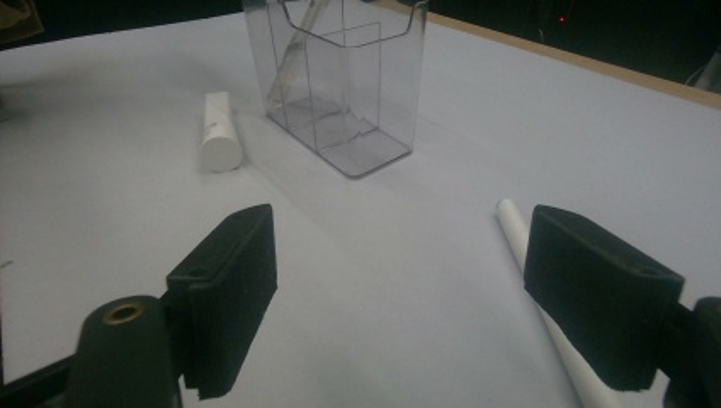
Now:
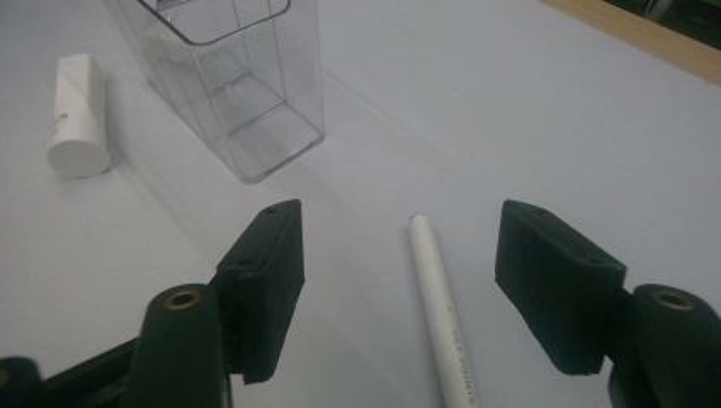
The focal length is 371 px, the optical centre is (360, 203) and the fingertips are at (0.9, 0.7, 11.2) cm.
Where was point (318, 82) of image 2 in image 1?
[414, 108]
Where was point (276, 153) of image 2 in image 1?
[374, 160]
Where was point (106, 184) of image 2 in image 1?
[236, 177]
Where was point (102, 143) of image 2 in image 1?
[239, 145]
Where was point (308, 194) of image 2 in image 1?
[402, 189]
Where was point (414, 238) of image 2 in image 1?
[503, 217]
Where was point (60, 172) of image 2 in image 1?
[201, 168]
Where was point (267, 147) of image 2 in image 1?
[366, 156]
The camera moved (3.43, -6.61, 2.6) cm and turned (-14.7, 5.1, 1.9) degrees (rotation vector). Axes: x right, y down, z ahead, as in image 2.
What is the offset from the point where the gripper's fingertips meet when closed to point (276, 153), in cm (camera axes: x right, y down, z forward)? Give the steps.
Match in image 1: (374, 160)
Lens distortion: small
Corrected for the turn = (374, 160) rotated by (14.7, -5.1, -1.9) degrees = (337, 58)
Disparity in y = 58 - 153 = -95 px
Pixels from centre = 58 - 203 = -145 px
Depth = (focal length * move down - pixels from centre * move ahead) / disparity = (371 * (-6.61) - (-145) * 2.6) / (-95) = (-2452.31 - (-377)) / (-95) = -2075.31 / (-95) = 21.8 cm
Right of the camera = (x - centre x) * depth / focal length = (276 - 360) * 21.8 / 371 = -4.9 cm
Down from the camera = (y - centre y) * depth / focal length = (153 - 203) * 21.8 / 371 = -2.9 cm
Offset = (right, down, depth) - fingertips = (-4.9, -2.9, 21.8) - (0.9, 0.7, 11.2) = (-5.8, -3.6, 10.6) cm
If I closed now, would that point be between the fingertips? no
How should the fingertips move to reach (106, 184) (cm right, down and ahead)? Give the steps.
Match in image 1: (236, 177)
Lens distortion: small
Corrected for the turn = (236, 177) rotated by (14.7, -5.1, -1.9) degrees = (188, 80)
Disparity in y = 80 - 184 = -104 px
Pixels from centre = 80 - 203 = -123 px
Depth = (focal length * move down - pixels from centre * move ahead) / disparity = (371 * (-6.61) - (-123) * 2.6) / (-104) = (-2452.31 - (-319.8)) / (-104) = -2132.51 / (-104) = 20.5 cm
Right of the camera: about -14.2 cm
Down from the camera: about -1.1 cm
Offset = (right, down, depth) - fingertips = (-14.2, -1.1, 20.5) - (0.9, 0.7, 11.2) = (-15.1, -1.8, 9.3) cm
If I closed now, would that point be between the fingertips? no
